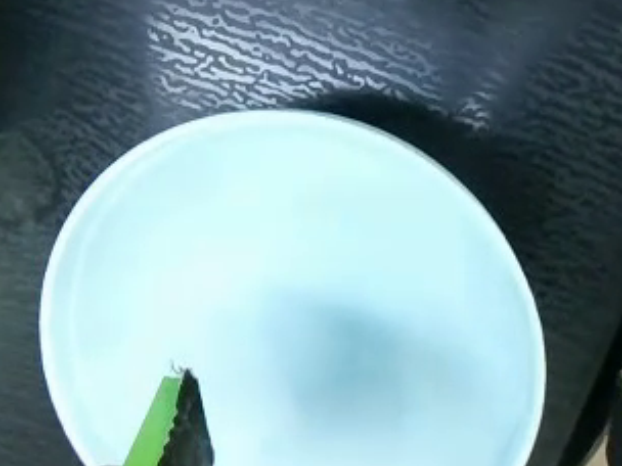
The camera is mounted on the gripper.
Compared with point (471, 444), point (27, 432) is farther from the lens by 0.084 m.
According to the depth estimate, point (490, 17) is 0.183 m from the camera.
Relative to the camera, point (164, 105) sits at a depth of 0.204 m.
